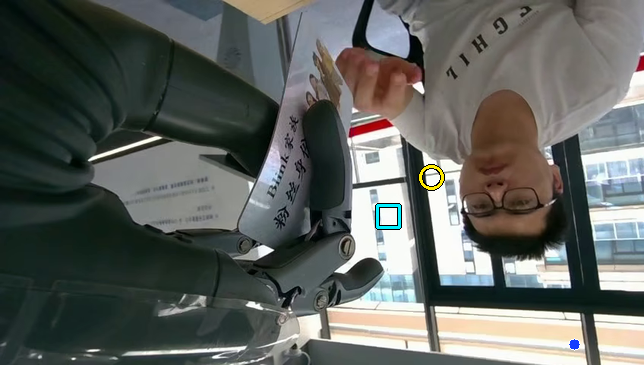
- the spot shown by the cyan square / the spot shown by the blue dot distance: 1.92m
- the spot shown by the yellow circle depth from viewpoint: 3.30m
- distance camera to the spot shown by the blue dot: 2.77m
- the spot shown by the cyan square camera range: 3.52m
